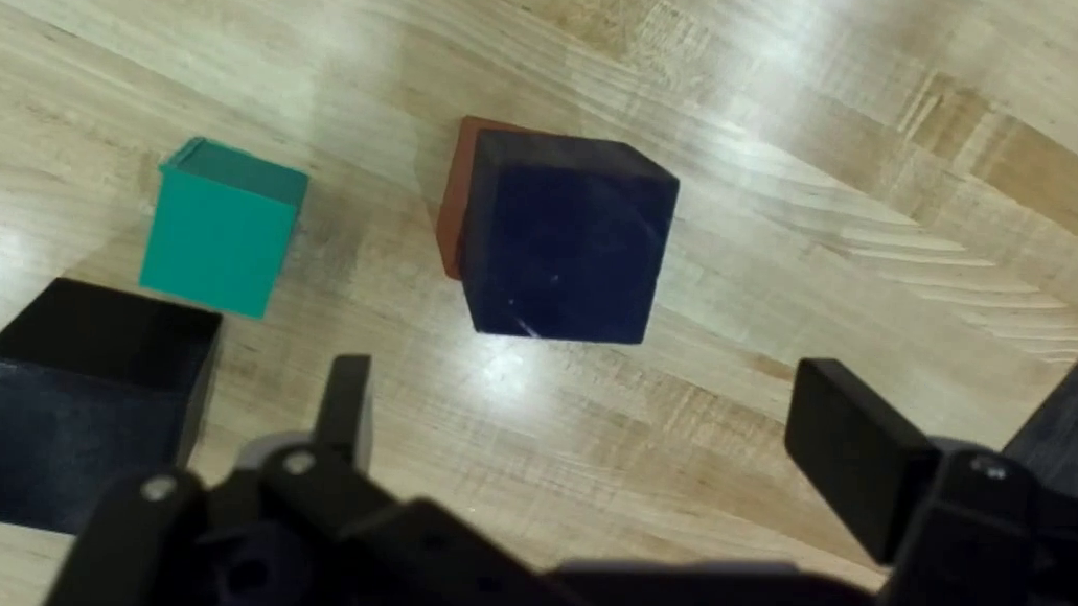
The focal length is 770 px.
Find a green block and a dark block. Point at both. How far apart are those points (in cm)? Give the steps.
Green block: pixel (229, 196), depth: about 25.2 cm
Dark block: pixel (94, 371), depth: about 25.2 cm
Gap across the image: about 7.3 cm
Depth gap = 25.2 - 25.2 = 0.0 cm
Distance = sqrt(gap across the image^2 + depth gap^2) = sqrt(7.3^2 + 0.0^2) = 7.3 cm
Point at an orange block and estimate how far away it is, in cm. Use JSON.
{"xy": [453, 193], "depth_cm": 28.6}
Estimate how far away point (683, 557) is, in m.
0.382
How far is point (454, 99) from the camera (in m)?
0.290
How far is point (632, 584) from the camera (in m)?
0.092
